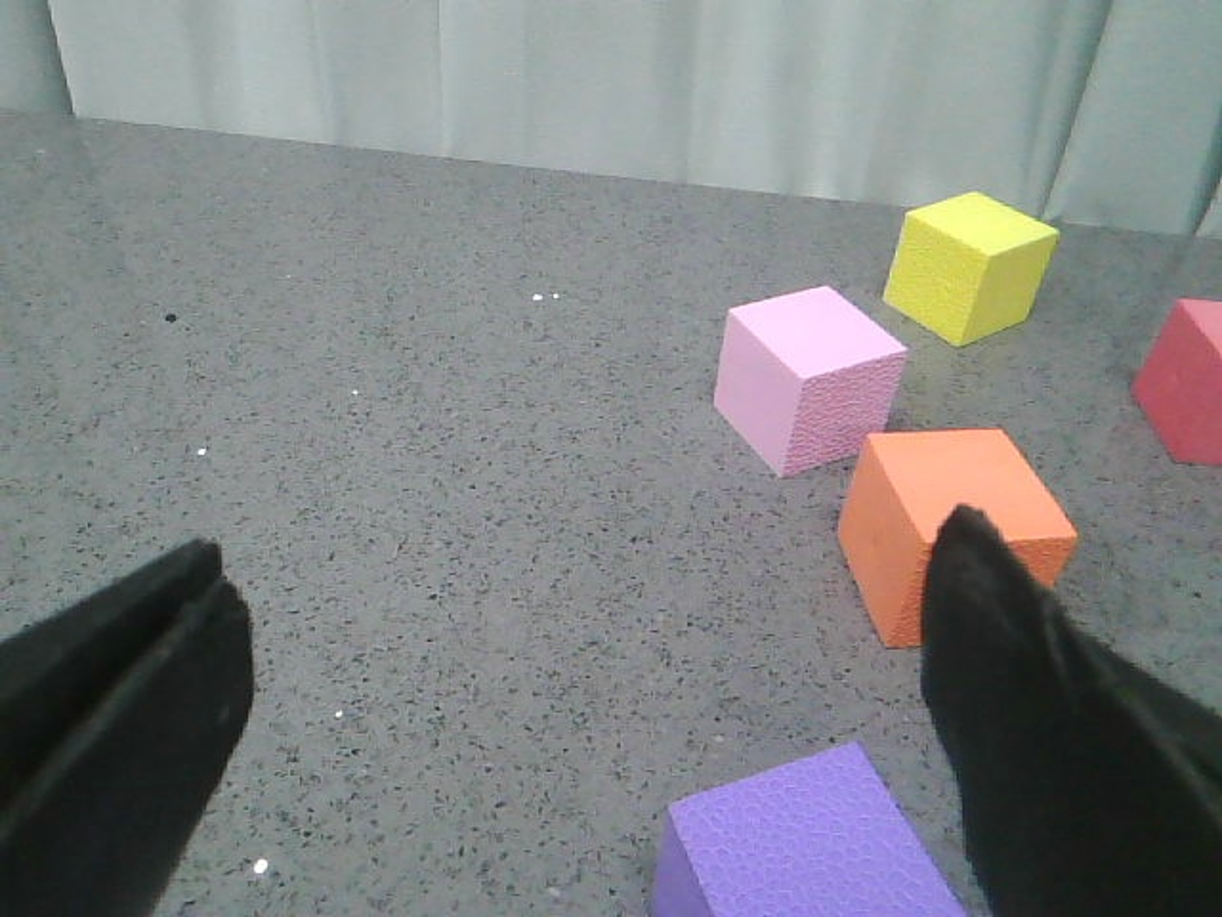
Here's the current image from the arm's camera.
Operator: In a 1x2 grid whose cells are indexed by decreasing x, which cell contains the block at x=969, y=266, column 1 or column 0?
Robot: Column 0
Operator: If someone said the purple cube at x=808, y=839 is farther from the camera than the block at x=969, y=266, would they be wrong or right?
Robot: Wrong
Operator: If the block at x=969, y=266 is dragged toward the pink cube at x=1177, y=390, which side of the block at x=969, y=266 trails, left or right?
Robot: Left
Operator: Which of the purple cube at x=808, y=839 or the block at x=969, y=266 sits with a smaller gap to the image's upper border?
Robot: The block
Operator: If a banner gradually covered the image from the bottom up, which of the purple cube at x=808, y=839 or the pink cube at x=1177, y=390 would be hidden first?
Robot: The purple cube
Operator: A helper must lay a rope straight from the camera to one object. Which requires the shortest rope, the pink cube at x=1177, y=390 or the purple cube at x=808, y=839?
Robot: The purple cube
